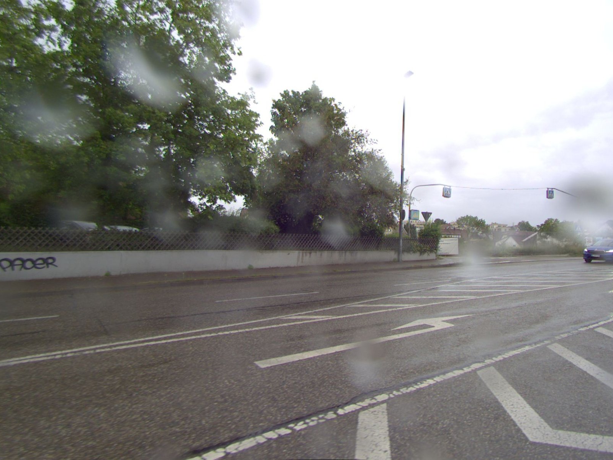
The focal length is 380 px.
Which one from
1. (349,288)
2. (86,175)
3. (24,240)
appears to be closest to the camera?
(349,288)

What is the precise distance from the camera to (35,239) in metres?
12.3

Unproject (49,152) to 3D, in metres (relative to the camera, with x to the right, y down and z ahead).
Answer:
(-8.33, -2.43, 12.79)

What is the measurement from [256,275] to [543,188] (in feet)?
112

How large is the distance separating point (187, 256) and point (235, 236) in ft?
6.92

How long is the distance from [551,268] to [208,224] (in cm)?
1614

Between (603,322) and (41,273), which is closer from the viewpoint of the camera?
(603,322)

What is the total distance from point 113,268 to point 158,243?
8.26ft

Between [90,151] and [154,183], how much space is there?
9.37 ft

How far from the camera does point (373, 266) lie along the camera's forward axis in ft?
55.7

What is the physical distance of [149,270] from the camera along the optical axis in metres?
13.9

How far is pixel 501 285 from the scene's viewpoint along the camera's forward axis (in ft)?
37.9

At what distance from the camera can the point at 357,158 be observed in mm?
19936

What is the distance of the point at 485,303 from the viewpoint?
328 inches

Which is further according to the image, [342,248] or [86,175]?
[342,248]

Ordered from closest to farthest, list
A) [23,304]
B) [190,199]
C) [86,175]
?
[23,304] < [86,175] < [190,199]

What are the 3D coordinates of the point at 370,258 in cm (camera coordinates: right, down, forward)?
(349, 148, 2026)

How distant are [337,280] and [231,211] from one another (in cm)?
1061

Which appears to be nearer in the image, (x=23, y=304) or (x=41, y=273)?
(x=23, y=304)

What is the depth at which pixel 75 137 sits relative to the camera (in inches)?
568

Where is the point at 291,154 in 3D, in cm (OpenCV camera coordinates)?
(-74, -376, 1959)

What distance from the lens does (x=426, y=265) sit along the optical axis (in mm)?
18330

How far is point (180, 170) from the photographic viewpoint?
49.9 ft
